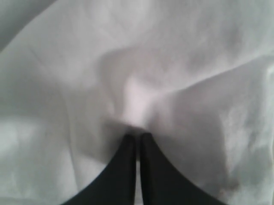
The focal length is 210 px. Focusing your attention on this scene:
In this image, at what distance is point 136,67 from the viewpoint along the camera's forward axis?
0.372 feet

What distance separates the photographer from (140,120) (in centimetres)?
11.8

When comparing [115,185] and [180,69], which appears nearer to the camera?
[115,185]

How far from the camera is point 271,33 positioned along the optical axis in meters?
0.101

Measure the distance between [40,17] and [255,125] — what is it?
0.127m

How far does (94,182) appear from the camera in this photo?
0.072m

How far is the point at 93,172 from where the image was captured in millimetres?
131

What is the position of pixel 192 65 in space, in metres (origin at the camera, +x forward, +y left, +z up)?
(0.109, -0.029, 0.015)

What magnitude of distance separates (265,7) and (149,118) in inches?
3.09

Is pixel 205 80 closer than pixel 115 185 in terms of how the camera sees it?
No

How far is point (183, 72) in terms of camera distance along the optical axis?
0.363ft

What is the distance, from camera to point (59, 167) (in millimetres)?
132

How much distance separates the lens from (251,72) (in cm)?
10.8

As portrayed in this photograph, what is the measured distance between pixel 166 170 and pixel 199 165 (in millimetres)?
53

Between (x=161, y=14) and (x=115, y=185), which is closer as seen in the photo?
(x=115, y=185)

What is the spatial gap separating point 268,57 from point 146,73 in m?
0.061

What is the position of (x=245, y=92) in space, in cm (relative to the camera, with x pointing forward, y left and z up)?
(11.0, -5.7, 0.1)

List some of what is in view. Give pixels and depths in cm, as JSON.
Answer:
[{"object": "white T-shirt", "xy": [171, 64], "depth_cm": 11.1}]
